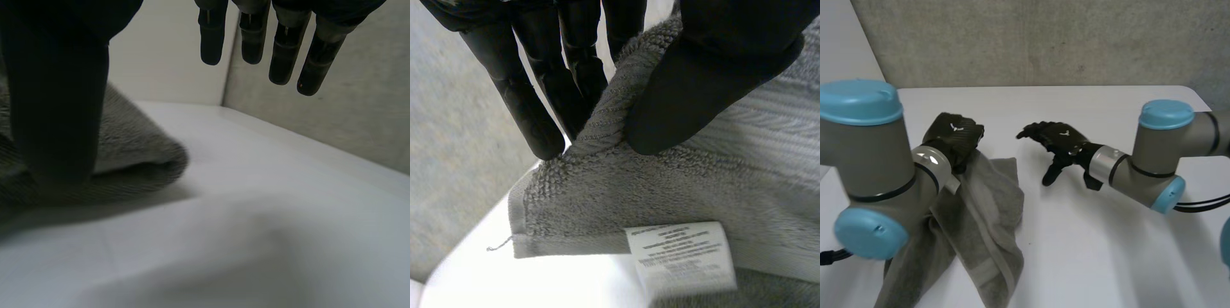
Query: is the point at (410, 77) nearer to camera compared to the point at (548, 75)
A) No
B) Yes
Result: A
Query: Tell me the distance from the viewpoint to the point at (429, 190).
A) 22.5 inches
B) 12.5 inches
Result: A
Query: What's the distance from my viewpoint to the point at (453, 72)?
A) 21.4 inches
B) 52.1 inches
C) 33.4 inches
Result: A
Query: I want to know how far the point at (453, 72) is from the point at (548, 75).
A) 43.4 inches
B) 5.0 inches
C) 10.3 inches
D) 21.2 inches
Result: D
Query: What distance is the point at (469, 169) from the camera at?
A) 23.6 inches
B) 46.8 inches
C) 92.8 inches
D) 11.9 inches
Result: A
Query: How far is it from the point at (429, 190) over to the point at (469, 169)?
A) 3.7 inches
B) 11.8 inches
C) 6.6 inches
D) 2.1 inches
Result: A
